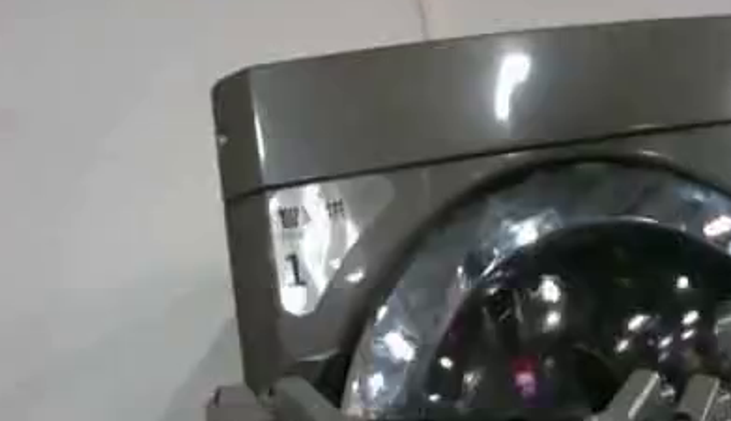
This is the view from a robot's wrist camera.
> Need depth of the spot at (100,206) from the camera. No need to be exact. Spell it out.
one thousand three hundred eleven millimetres
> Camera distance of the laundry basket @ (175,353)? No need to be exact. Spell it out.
laundry basket not found
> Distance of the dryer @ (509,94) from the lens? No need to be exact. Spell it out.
six hundred forty-four millimetres
